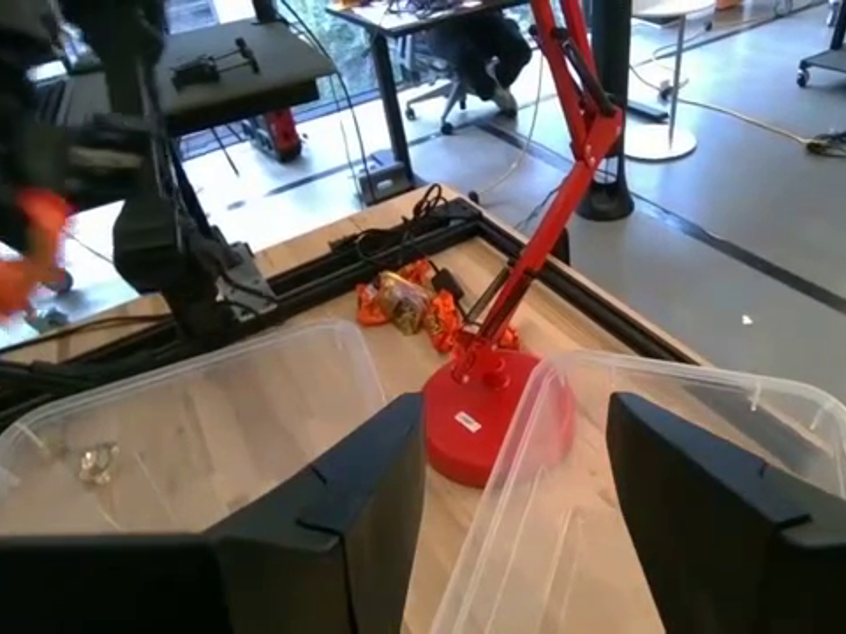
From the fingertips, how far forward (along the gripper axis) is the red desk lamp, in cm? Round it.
38 cm
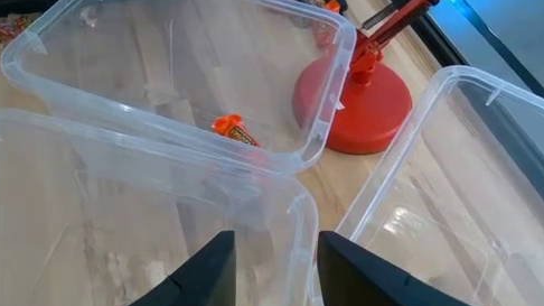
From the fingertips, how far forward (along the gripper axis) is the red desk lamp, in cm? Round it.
36 cm
